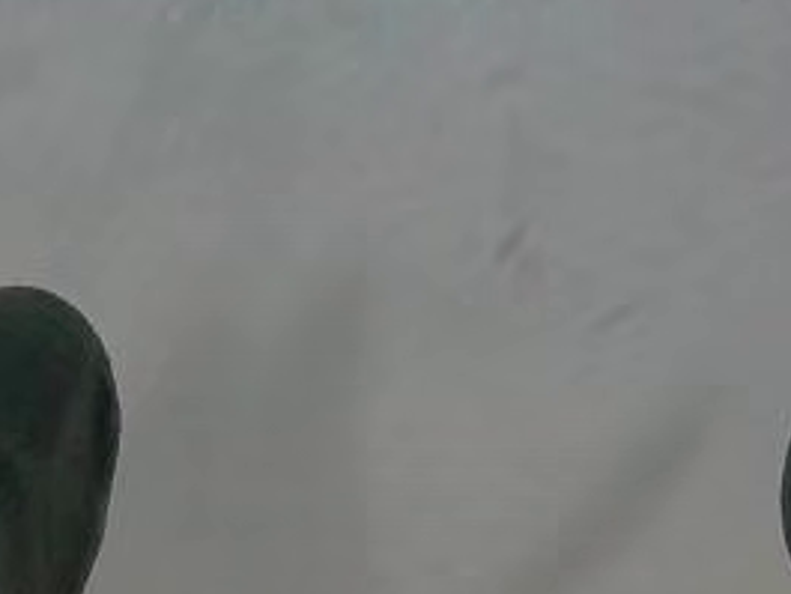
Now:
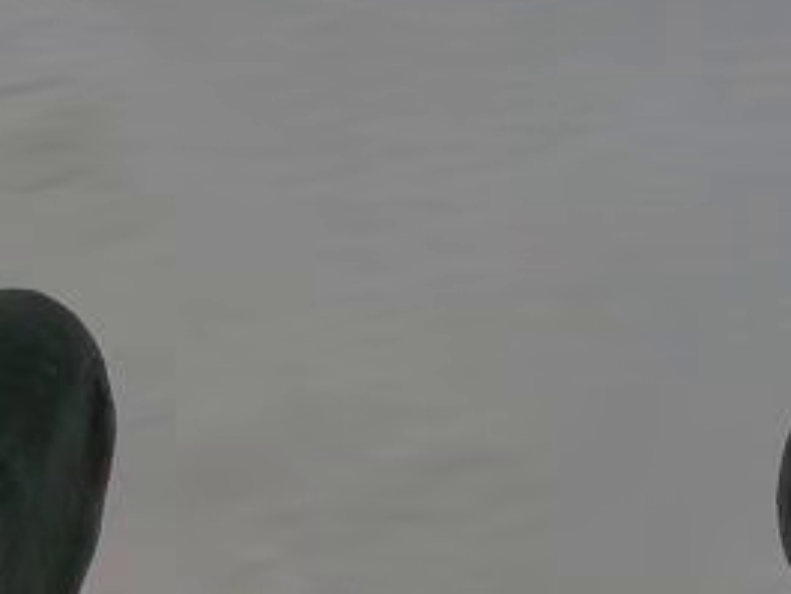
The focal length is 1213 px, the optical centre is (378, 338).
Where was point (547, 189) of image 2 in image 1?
[371, 503]
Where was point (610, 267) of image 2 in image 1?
[437, 556]
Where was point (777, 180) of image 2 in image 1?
[556, 469]
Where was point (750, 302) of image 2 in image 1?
[559, 567]
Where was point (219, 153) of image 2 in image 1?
hidden
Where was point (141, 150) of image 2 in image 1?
hidden
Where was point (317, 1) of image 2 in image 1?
[158, 387]
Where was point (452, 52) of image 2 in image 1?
[273, 410]
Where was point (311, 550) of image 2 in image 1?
out of view
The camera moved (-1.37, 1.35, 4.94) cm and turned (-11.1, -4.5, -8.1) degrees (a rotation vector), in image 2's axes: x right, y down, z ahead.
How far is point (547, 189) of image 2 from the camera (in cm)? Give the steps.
In image 1: (371, 503)
Lens distortion: small
Without the rotation = (371, 503) rotated by (11.1, 4.5, 8.1) degrees = (460, 272)
Parallax in x = 460 − 547 = -87 px
Pixels from centre = 460 − 378 = 82 px
Depth = (focal length × move right − pixels from centre × move ahead) / parallax = (1213 × (-1.37) − 82 × 4.94) / (-87) = (-1661.81 − 405.08) / (-87) = -2066.89 / (-87) = 23.8 cm
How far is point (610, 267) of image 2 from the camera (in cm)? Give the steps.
In image 1: (437, 556)
Lens distortion: small
Without the rotation = (437, 556) rotated by (11.1, 4.5, 8.1) degrees = (517, 333)
Parallax in x = 517 − 610 = -93 px
Pixels from centre = 517 − 378 = 139 px
Depth = (focal length × move right − pixels from centre × move ahead) / parallax = (1213 × (-1.37) − 139 × 4.94) / (-93) = (-1661.81 − 686.66) / (-93) = -2348.47 / (-93) = 25.3 cm
